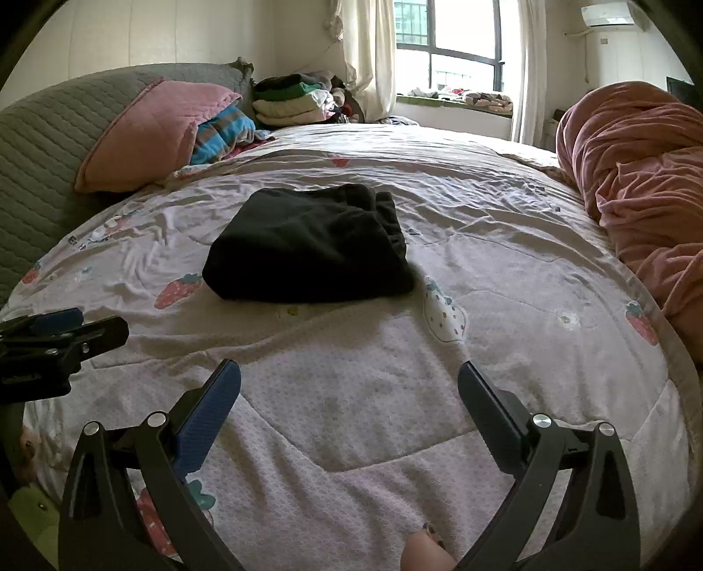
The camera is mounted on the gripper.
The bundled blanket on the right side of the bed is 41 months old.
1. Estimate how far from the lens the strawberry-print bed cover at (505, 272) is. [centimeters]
27.7 centimeters
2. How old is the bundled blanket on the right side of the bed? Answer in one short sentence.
The bundled blanket is 41 months old.
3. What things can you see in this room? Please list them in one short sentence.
I can see a bed with a strawberry-print cover, a folded dark cloth, a pink pillow, a bundled pink blanket, a pile of folded fabrics, a window with curtains, an air conditioner and gripper jaws.
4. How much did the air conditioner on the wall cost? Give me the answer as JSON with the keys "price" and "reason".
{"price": null, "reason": "The photo doesn't show what the air conditioner cost, so I can't tell."}
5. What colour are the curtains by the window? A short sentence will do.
The curtains are a creamy white.
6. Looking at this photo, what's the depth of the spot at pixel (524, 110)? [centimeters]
180.2 centimeters
